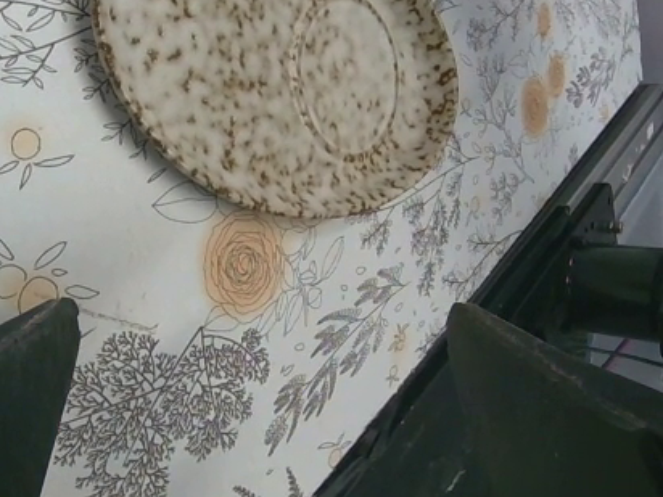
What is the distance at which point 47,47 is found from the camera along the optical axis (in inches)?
6.36

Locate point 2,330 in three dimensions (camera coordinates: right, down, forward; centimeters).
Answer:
(-6.3, 1.6, 11.5)

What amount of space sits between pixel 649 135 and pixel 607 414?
0.601 metres

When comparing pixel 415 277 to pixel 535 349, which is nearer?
pixel 535 349

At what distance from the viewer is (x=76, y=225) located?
0.564ft

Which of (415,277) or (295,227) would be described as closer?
(295,227)

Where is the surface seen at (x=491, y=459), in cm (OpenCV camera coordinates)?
(3.0, 4.0, 12.4)

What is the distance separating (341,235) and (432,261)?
75mm

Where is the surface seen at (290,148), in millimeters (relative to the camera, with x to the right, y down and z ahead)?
(-15, -36, 230)

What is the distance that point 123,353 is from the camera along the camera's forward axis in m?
0.187

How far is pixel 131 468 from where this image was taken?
0.633 ft

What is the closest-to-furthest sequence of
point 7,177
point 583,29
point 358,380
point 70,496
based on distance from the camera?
point 7,177
point 70,496
point 358,380
point 583,29

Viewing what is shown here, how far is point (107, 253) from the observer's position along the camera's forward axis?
0.180m

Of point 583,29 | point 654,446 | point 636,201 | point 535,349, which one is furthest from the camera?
point 636,201

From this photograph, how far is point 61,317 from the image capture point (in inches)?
5.34

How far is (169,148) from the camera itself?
18.2 cm

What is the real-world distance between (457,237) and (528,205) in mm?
93

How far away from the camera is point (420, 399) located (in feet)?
1.082

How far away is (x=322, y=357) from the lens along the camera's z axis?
0.262 m

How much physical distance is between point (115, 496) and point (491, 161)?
0.269 m

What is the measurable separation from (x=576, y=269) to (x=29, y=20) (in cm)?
38.3

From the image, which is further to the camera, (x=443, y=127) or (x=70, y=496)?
(x=443, y=127)

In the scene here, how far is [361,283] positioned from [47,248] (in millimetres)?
146
